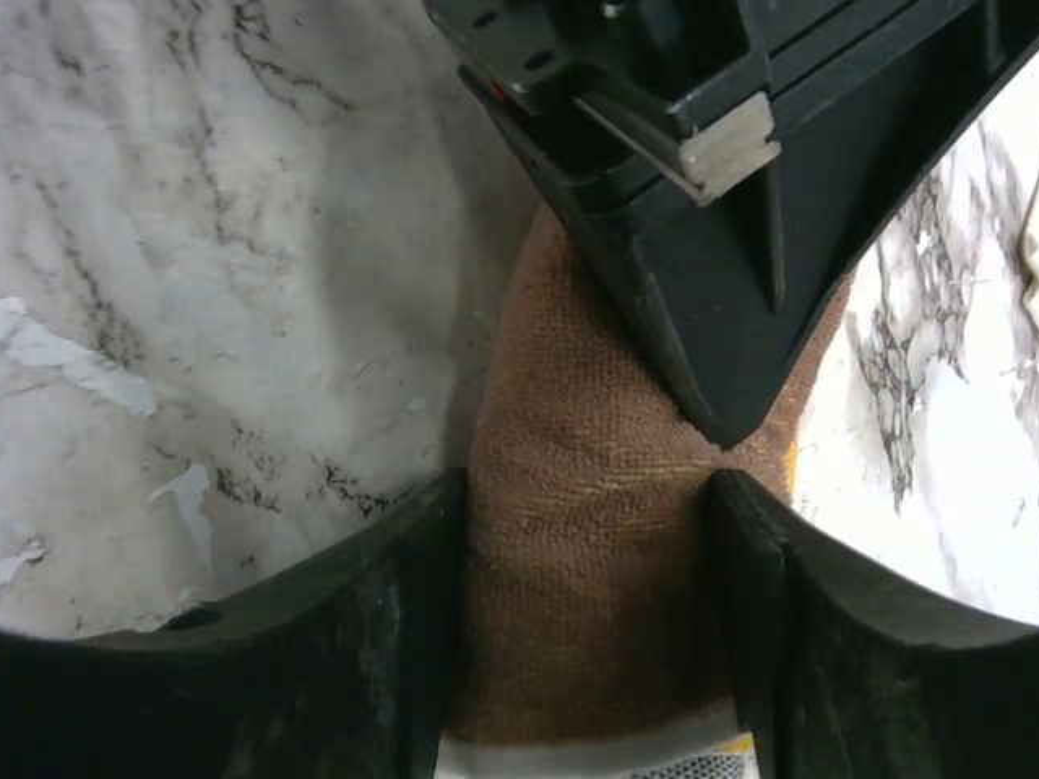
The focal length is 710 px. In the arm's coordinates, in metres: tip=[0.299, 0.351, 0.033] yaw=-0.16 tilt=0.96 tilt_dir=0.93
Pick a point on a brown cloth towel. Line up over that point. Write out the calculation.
Brown cloth towel: at (593, 636)
Where the gripper would land: (593, 481)
Gap right in the picture ≈ -0.012 m
Gap up in the picture ≈ -0.024 m
Picture right, in the arm's axes = (cos(yaw), sin(yaw)) = (cos(-0.16), sin(-0.16)) = (0.987, -0.159)
Picture up, in the arm's axes = (-sin(yaw), cos(yaw)) = (0.159, 0.987)
Move = gap right × picture right + gap up × picture up = -0.012 × (0.987, -0.159) + (-0.024) × (0.159, 0.987) = (-0.016, -0.022) m
Target = tip + move = (0.299, 0.351) + (-0.016, -0.022) = (0.283, 0.329) m
Length of the move = √((-0.016)² + (-0.022)²) = 0.027 m
Lined up before the move (within 0.02 m)? 0.027 ≥ 0.02, so no
